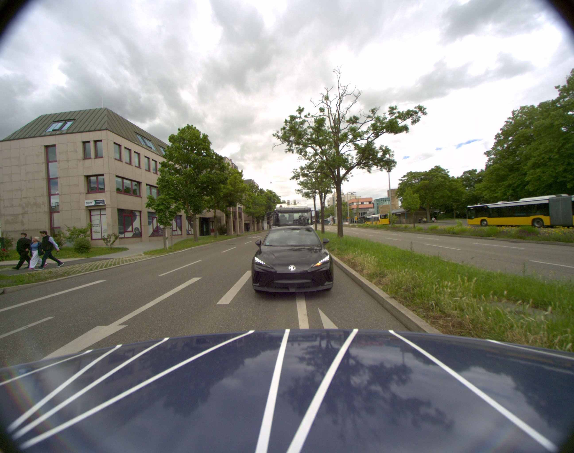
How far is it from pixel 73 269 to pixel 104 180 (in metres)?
13.6

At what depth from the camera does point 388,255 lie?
8324 mm

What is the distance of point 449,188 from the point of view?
42364 mm

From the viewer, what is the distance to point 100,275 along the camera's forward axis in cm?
768

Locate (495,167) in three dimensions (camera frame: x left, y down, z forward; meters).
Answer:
(-27.34, -8.03, 26.62)

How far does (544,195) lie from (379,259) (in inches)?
1253

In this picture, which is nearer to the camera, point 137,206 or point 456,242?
point 456,242

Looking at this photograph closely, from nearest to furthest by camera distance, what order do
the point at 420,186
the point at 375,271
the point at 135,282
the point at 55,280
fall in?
1. the point at 375,271
2. the point at 135,282
3. the point at 55,280
4. the point at 420,186

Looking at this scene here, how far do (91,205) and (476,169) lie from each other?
84.5m

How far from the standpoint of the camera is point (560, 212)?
18.0 meters

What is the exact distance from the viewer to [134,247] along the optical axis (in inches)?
727

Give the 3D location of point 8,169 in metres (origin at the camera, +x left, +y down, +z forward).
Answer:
(28.00, -5.96, 20.17)

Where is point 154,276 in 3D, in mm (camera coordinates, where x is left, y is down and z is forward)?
(4768, 1717, 7187)

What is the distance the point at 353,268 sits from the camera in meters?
6.83

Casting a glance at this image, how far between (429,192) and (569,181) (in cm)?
2417

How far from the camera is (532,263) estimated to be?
721 centimetres

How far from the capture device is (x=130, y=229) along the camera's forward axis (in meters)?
21.5

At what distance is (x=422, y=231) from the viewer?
2382 cm

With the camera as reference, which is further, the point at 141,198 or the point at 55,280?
the point at 141,198

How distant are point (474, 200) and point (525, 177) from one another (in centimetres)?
4219

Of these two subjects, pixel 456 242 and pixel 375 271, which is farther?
pixel 456 242

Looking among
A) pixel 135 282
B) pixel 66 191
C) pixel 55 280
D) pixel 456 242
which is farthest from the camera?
pixel 66 191

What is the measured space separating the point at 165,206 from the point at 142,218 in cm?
1116
